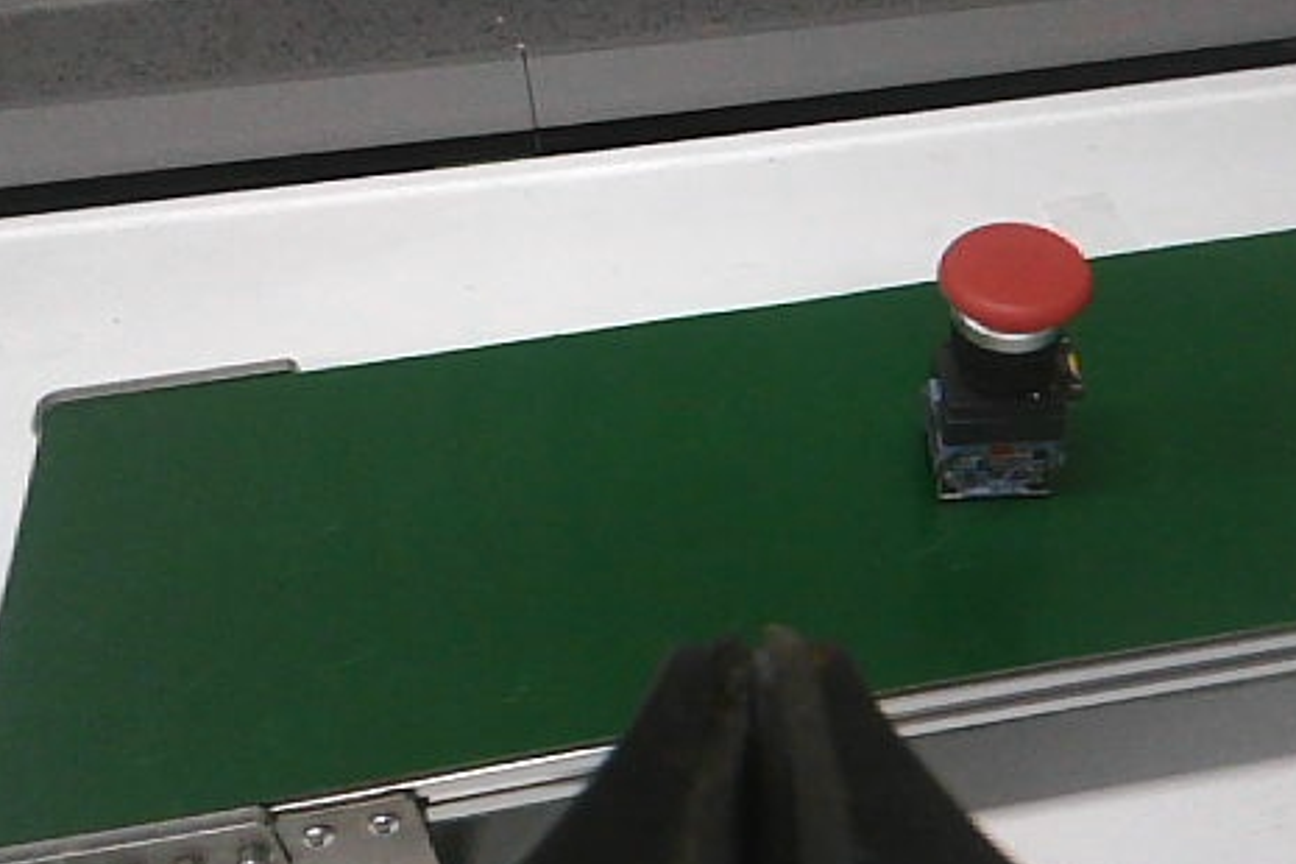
Question: Do you know how wide the red button at column 1015, row 274 is?
Answer: Probably around 36mm.

Question: The red button at column 1015, row 274 is how far from the camera?
Answer: Close to 338mm.

